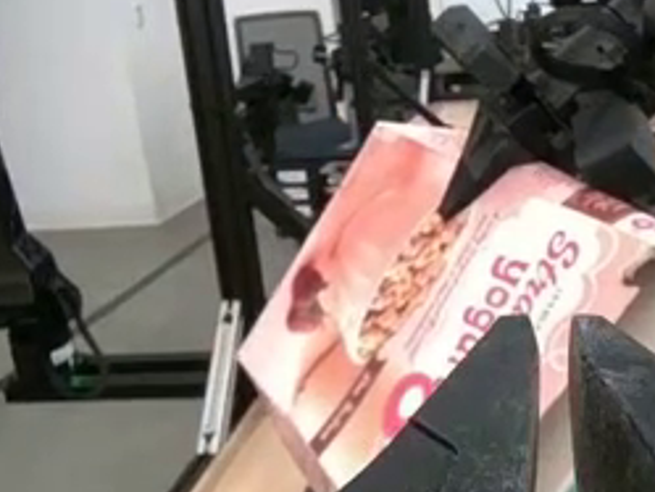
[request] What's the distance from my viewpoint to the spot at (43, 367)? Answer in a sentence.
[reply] It's about 97.2 cm away.
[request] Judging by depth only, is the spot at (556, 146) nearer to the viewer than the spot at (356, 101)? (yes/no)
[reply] Yes.
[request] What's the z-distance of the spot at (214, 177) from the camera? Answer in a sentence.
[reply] I'd say 85.7 cm.
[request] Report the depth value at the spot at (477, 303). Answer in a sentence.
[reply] The depth is 45.2 cm.
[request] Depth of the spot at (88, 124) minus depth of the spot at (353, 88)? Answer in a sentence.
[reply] The gap is 222.9 cm.
